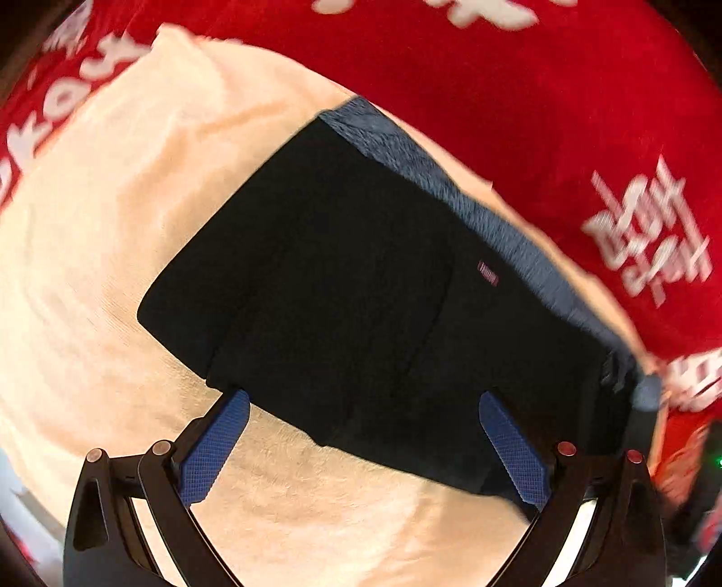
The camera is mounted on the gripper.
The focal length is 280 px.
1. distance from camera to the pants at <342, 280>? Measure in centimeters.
13
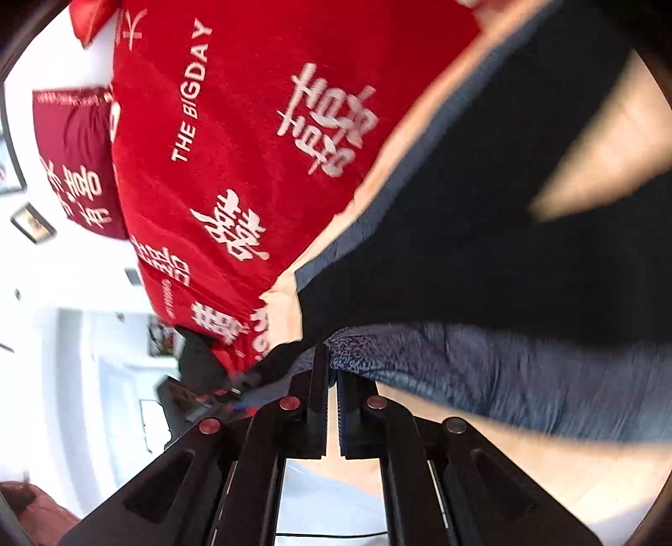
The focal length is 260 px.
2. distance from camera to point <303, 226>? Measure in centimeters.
51
